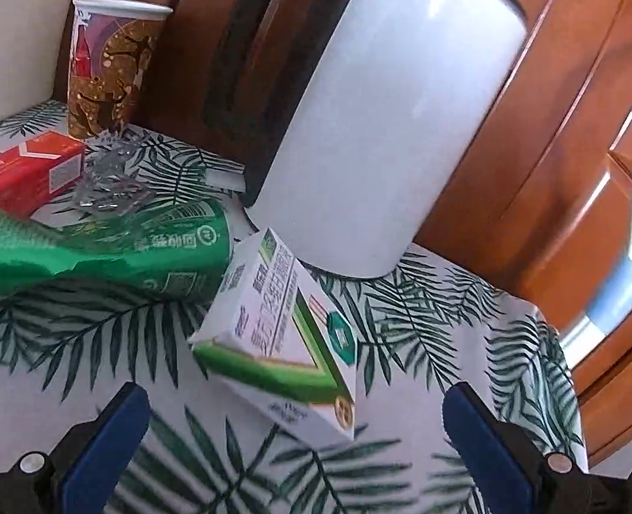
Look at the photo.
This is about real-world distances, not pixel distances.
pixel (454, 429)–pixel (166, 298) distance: 15.3 cm
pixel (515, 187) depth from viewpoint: 33.9 cm
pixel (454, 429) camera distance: 9.8 cm
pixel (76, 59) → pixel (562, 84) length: 43.8 cm
